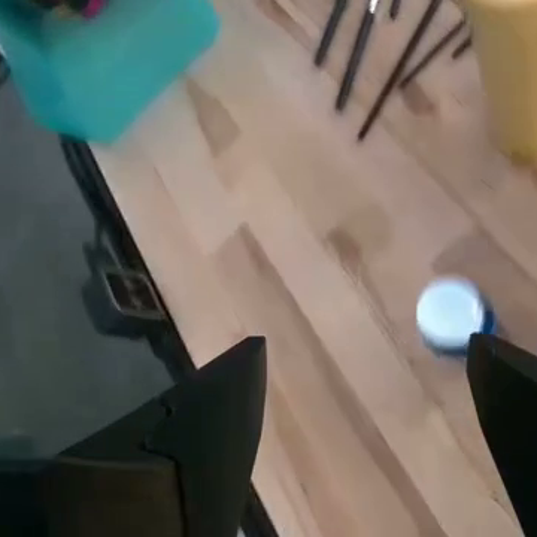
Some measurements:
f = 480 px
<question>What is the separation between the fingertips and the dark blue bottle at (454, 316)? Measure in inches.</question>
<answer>4.1in</answer>
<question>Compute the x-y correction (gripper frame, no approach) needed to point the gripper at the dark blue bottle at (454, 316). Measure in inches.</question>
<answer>1.6in right; 1.4in down</answer>
